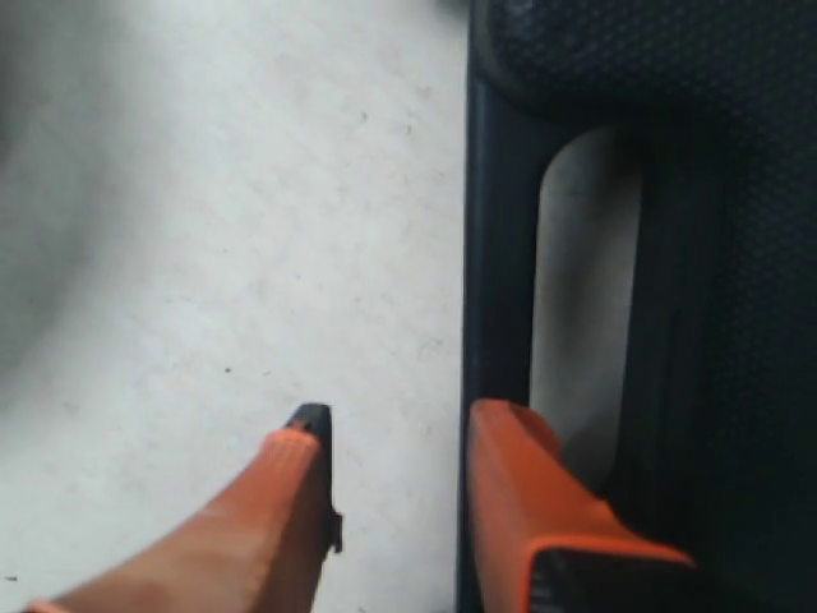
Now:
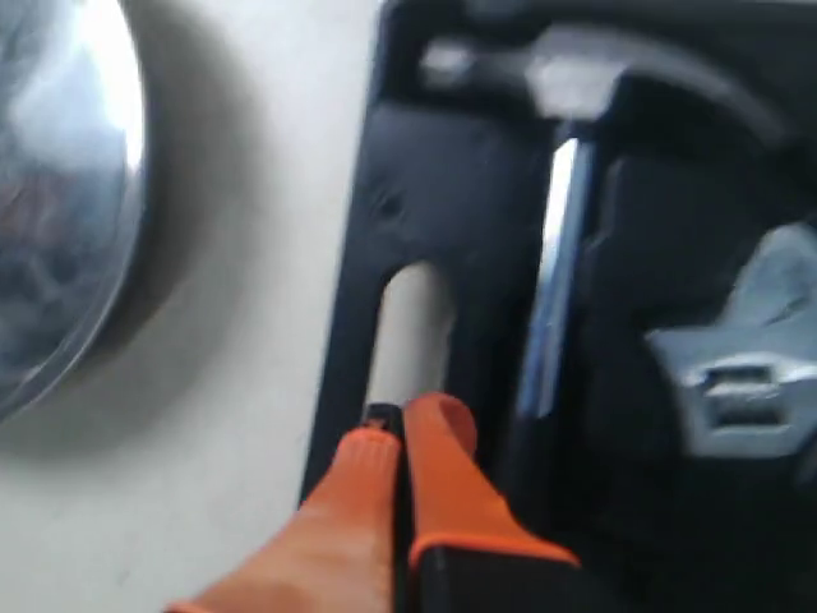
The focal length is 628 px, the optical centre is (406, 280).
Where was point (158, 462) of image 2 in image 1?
[72, 375]
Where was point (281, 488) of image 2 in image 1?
[265, 390]
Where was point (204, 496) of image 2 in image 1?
[153, 410]
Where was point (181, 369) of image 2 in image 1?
[78, 246]
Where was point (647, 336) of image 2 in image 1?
out of view
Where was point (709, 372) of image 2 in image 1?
out of view
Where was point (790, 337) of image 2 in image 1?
out of view
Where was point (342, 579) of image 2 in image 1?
on the gripper
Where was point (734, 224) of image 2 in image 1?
out of view
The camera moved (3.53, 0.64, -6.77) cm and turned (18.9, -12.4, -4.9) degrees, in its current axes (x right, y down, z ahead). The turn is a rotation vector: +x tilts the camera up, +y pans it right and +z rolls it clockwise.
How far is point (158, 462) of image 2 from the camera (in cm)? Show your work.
In image 1: (72, 375)
Lens distortion: small
Without the rotation = (72, 375) rotated by (-18.9, 12.4, 4.9) degrees = (192, 562)
Shift in y = 562 - 462 = 100 px
Pixels from centre = 562 - 280 = 282 px
Depth = (focal length * move down - pixels from centre * move ahead) / shift = (628 * 0.64 - 282 * (-6.77)) / 100 = (401.92 - (-1909.14)) / 100 = 2311.06 / 100 = 23.1 cm
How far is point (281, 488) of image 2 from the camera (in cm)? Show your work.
In image 1: (265, 390)
Lens distortion: small
Without the rotation = (265, 390) rotated by (-18.9, 12.4, 4.9) degrees = (377, 611)
Shift in y = 611 - 488 = 123 px
Pixels from centre = 611 - 280 = 331 px
Depth = (focal length * move down - pixels from centre * move ahead) / shift = (628 * 0.64 - 331 * (-6.77)) / 123 = (401.92 - (-2240.87)) / 123 = 2642.79 / 123 = 21.5 cm
